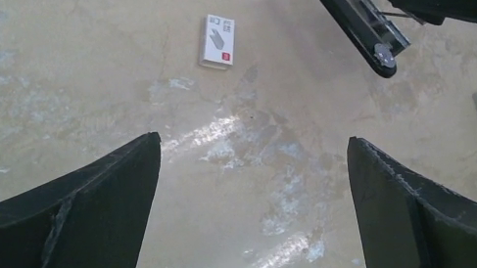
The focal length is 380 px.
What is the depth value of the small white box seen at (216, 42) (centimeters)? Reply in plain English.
Judging by eye, the small white box seen at (216, 42) is 39.0 cm from the camera.
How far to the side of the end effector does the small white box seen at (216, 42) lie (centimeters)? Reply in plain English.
With respect to the gripper tips, the lateral displacement of the small white box seen at (216, 42) is 4.9 cm left.
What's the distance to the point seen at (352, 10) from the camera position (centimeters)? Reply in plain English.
The point seen at (352, 10) lies at roughly 37.9 cm from the camera.
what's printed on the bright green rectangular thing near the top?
It's white, not green, with a grey mark.
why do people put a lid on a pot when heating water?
It traps heat and steam, so the water boils faster.
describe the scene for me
A mottled beige-grey surface fills most of the view, with a small pale rectangular item near the top. A long dark object with a shiny rounded end comes in from the upper right. Two dark gripper fingers show at the lower left and lower right.
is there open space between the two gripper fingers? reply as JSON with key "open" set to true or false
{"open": true}
